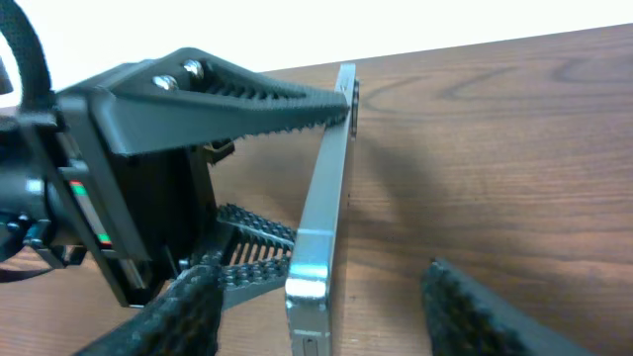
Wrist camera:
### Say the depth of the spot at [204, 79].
5in

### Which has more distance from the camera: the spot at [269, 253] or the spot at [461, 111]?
The spot at [461, 111]

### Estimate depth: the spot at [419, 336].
10in

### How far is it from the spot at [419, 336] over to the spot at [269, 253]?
7in

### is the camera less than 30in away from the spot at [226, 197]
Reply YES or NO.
YES

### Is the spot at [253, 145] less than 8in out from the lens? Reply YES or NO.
NO

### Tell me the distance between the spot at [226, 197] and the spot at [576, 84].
17in

